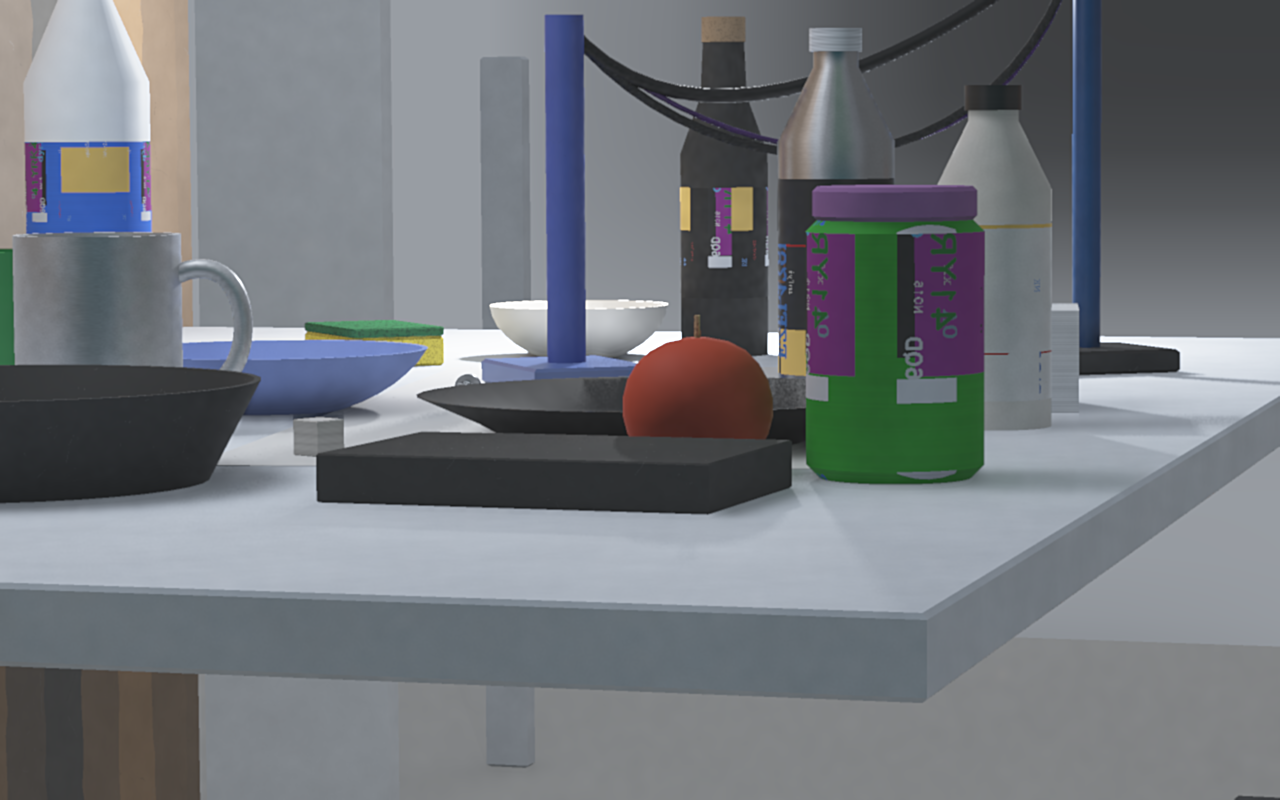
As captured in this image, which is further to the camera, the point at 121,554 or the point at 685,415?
the point at 685,415

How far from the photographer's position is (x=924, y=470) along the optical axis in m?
1.594

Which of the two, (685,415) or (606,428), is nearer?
(685,415)

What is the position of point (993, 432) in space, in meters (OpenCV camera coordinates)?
(0.181, 0.017, 1.870)

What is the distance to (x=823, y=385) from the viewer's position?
1.608 metres

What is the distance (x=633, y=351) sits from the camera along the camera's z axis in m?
2.552

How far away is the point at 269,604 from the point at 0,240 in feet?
4.558

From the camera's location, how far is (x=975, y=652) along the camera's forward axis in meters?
1.260

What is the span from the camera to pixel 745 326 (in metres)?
2.484

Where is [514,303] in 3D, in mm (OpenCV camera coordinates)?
(-87, -67, 2532)

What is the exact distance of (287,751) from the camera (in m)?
4.572

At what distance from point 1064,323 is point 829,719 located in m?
3.758

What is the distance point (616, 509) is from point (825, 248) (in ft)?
0.583

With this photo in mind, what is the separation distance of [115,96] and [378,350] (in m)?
0.247

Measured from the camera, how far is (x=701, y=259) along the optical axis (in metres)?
2.482

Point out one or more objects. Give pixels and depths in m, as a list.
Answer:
- bottle (724,207): 2.474 m
- box (556,472): 1.506 m

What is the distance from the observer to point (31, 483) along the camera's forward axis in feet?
5.075
